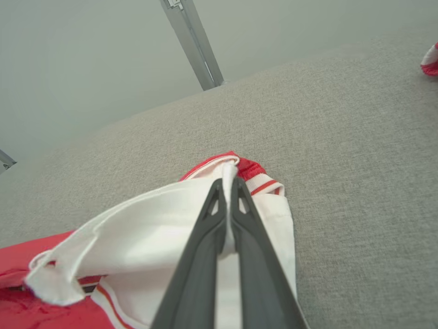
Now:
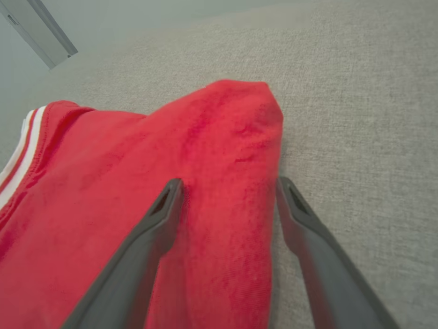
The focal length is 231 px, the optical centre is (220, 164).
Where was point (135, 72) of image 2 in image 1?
[44, 191]
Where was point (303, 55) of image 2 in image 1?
[148, 163]
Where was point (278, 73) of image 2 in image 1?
[131, 181]
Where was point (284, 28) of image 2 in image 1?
[144, 139]
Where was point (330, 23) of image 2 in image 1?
[169, 132]
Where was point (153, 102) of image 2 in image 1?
[53, 218]
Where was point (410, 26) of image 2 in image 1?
[207, 131]
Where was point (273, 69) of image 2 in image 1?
[129, 178]
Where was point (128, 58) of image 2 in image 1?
[41, 177]
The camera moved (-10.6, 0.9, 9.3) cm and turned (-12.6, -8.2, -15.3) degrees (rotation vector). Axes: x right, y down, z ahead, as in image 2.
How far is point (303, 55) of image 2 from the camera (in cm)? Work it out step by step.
Match in image 1: (148, 163)
Lens distortion: small
Corrected for the turn = (148, 163) rotated by (12.6, 8.2, 15.3) degrees = (190, 98)
Parallax in x = 190 - 303 = -113 px
Pixels from centre = 190 - 220 = -30 px
Depth = (focal length * move right - pixels from centre * move ahead) / parallax = (231 * (-10.6) - (-30) * 9.3) / (-113) = (-2448.6 - (-279)) / (-113) = -2169.6 / (-113) = 19.2 cm
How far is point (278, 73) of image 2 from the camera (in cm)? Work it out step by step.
Match in image 1: (131, 181)
Lens distortion: small
Corrected for the turn = (131, 181) rotated by (12.6, 8.2, 15.3) degrees = (171, 111)
Parallax in x = 171 - 278 = -107 px
Pixels from centre = 171 - 220 = -49 px
Depth = (focal length * move right - pixels from centre * move ahead) / parallax = (231 * (-10.6) - (-49) * 9.3) / (-107) = (-2448.6 - (-455.7)) / (-107) = -1992.9 / (-107) = 18.6 cm
